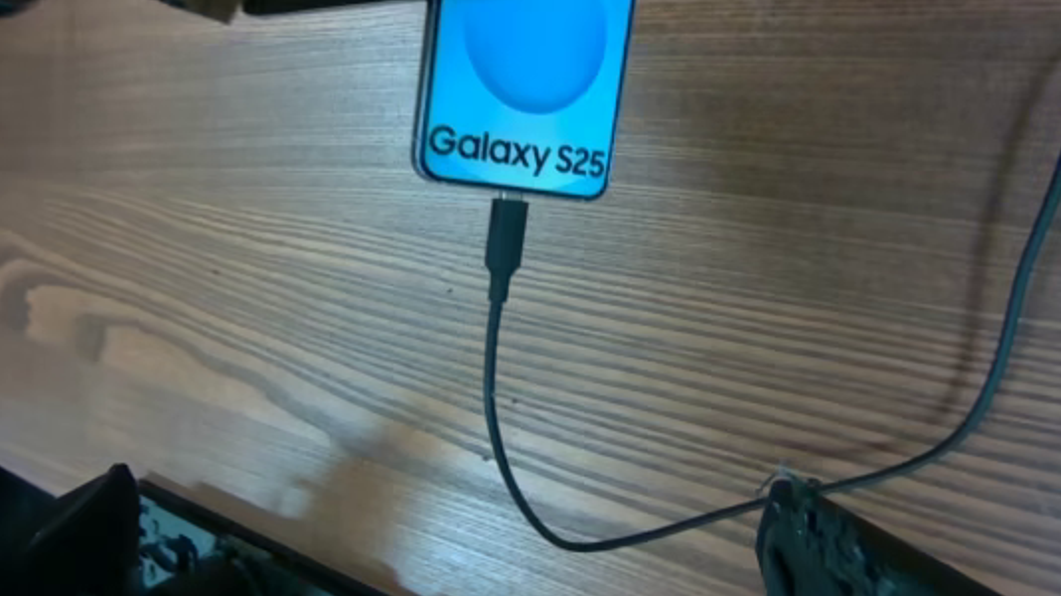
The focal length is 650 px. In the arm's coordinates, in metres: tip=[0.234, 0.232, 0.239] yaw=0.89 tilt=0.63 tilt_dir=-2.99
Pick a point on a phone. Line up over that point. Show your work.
Phone: pixel (525, 44)
Spot straight below the gripper: (697, 336)
Gap right in the picture ≈ -0.030 m
Gap up in the picture ≈ 0.103 m
Picture right, in the arm's axes = (cos(yaw), sin(yaw)) = (cos(0.89), sin(0.89)) = (0.629, 0.777)
Picture up, in the arm's axes = (-sin(yaw), cos(yaw)) = (-0.777, 0.629)
Move = gap right * picture right + gap up * picture up = -0.030 * (0.629, 0.777) + 0.103 * (-0.777, 0.629) = (-0.099, 0.041) m
Target = tip + move = (0.234, 0.232) + (-0.099, 0.041) = (0.135, 0.273) m
Distance to move = sqrt((-0.099)^2 + 0.041^2) = 0.107 m
Lined up already (within 0.02 m)? 0.107 >= 0.02, so no
